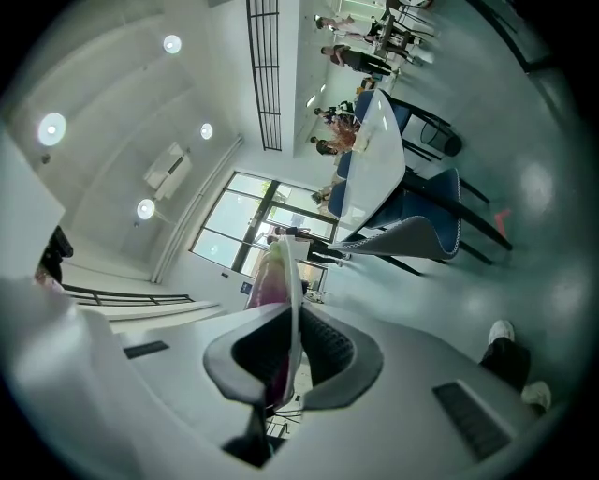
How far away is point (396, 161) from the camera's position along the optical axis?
35.2cm

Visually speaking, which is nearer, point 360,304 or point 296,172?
point 360,304

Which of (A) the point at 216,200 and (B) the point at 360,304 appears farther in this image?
(A) the point at 216,200

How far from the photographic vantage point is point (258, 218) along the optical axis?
15.111 ft

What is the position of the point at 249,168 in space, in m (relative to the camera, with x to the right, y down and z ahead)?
(-1.844, -2.605, 4.953)

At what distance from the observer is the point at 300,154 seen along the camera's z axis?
523.8cm

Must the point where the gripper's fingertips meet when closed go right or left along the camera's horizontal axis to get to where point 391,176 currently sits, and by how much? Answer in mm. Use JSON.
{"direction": "right", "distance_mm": 295}

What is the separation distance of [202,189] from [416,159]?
5411 millimetres

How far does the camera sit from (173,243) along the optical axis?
352.2 centimetres

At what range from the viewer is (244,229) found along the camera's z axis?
14.685ft

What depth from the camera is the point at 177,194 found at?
3.653 meters

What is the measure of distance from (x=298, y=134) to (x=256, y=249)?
437.9cm

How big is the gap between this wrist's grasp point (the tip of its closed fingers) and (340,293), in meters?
2.786

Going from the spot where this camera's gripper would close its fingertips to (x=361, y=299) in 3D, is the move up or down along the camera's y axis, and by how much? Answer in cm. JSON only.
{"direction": "down", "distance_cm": 77.8}

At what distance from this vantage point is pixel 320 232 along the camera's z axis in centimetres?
461.1

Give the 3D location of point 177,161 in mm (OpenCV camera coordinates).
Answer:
(-3262, -2028, 2881)

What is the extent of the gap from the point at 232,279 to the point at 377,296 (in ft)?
11.960

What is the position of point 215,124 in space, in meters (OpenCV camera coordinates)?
(-2.986, -4.090, 3.924)

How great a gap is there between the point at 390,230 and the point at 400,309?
1050mm

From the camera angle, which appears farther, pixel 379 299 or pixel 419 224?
pixel 379 299

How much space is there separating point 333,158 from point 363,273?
4.971m

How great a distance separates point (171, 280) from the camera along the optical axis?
3.482 meters

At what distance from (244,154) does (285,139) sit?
6.118 ft

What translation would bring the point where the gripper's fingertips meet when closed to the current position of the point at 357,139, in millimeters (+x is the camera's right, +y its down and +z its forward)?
(364, -639, 613)

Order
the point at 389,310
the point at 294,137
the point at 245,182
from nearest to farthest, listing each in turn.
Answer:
1. the point at 389,310
2. the point at 294,137
3. the point at 245,182

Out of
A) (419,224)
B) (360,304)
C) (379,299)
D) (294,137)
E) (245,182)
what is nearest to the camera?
(419,224)

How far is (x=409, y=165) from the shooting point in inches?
47.04
